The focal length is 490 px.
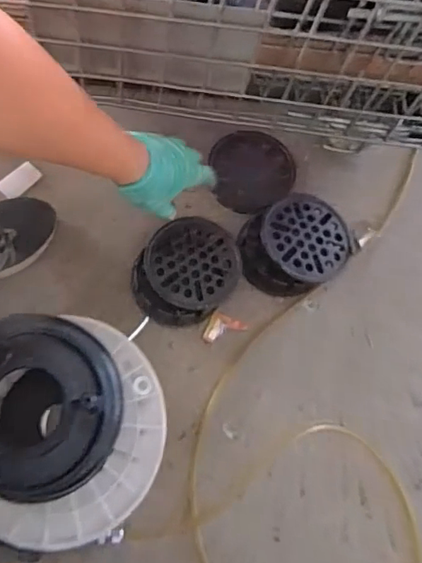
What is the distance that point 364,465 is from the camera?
2.234ft

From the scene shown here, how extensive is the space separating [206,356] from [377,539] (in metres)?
0.297

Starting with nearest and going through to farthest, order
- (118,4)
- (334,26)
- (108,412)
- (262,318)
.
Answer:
(108,412) < (118,4) < (334,26) < (262,318)

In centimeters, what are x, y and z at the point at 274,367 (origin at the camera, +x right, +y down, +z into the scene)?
(7.9, 11.1, 71.4)

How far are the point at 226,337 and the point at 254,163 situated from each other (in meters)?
0.279

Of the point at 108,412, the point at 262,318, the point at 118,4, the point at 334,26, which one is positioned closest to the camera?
the point at 108,412

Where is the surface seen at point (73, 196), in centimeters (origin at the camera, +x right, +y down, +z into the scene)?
(-22.7, -14.2, 75.1)

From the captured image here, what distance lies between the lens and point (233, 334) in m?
0.718

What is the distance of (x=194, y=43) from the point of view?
0.504 metres

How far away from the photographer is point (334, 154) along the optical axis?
836 millimetres

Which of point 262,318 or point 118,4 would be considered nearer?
point 118,4

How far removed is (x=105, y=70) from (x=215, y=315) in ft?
1.216

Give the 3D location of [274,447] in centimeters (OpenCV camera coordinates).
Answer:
(7.3, 20.7, 67.8)

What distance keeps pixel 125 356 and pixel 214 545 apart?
297 millimetres

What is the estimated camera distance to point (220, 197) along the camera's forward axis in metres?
0.769

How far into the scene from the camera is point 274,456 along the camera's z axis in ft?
2.203

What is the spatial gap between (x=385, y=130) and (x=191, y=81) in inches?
10.15

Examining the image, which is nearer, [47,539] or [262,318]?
[47,539]

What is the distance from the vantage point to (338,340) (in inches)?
28.91

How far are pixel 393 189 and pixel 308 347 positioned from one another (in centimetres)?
30.1

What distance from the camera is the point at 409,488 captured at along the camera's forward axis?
2.270ft

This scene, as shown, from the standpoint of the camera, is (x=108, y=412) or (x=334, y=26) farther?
(x=334, y=26)

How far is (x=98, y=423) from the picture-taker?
407mm
